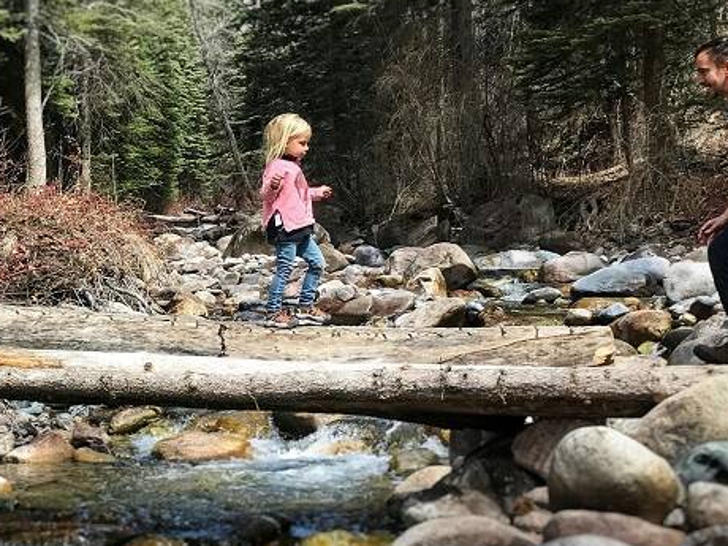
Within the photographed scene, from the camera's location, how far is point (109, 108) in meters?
5.36

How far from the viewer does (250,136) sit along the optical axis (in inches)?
830

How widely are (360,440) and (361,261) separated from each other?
9.00m

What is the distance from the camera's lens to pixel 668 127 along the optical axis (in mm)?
13788

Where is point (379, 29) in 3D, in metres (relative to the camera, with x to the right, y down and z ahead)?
(0.32, -5.19, 19.17)

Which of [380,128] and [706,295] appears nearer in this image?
[706,295]

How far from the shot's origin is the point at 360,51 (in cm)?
1979

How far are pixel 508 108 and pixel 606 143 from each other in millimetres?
2101

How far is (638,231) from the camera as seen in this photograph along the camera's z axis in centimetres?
1326

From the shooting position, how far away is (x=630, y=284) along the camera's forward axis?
953 centimetres

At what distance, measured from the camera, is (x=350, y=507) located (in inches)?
186

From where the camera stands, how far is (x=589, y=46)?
45.5 ft

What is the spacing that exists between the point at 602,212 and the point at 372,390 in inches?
435

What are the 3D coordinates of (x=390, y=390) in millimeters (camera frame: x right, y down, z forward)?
(123, 549, 4226)

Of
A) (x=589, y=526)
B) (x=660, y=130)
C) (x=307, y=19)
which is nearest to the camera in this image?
(x=589, y=526)

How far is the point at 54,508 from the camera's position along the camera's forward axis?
15.8ft

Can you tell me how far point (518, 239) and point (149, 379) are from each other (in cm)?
1151

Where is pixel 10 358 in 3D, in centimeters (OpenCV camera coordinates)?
(-186, 45, 478)

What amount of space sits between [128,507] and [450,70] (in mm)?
13992

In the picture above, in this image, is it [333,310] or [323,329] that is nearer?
[323,329]

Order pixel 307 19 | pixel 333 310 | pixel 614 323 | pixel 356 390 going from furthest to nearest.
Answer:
pixel 307 19, pixel 333 310, pixel 614 323, pixel 356 390

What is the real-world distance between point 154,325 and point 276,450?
124 centimetres
